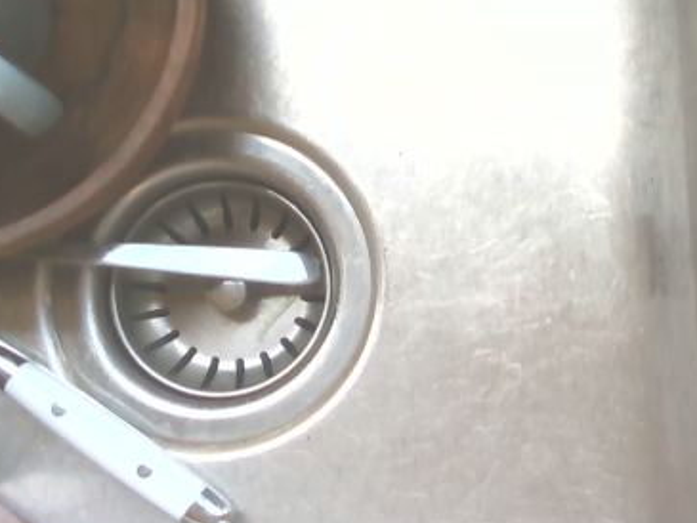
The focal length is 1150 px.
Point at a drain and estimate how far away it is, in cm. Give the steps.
Location: (211, 340)
Edge pixels: (207, 184), (235, 395)
Span in the image = sqrt((235 - 207)^2 + (395 - 184)^2) = 213 px
Real span: about 7.5 cm
Distance = focal length * real span / span in the image = 1150 * 7.5 / 213 = 40.5 cm
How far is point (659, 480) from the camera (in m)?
0.402
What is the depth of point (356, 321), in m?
0.403
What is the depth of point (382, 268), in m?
0.405
